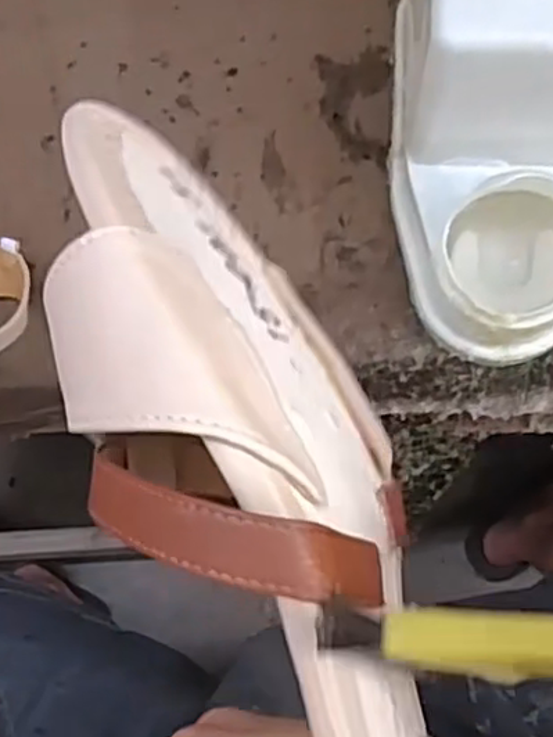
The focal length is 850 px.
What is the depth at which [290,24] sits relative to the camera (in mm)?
513

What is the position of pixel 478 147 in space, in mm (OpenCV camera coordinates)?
(92, -96, 423)

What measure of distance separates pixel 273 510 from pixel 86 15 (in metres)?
0.45

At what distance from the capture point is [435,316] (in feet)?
1.42

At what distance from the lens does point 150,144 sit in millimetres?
208

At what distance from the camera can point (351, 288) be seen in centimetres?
45.9

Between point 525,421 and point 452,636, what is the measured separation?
0.42m

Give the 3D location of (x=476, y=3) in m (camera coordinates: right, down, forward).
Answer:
(0.077, -0.139, 0.375)

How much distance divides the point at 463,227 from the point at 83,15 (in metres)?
0.25

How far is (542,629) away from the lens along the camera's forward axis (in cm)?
13.3

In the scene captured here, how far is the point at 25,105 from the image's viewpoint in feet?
1.65

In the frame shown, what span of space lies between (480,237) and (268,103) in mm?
143

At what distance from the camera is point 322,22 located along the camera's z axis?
512 mm

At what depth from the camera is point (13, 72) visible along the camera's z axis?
1.670ft

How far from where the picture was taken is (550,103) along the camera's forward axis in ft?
1.30

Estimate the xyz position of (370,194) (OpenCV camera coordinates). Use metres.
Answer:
(0.048, -0.086, 0.476)

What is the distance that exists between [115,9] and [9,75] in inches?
2.80
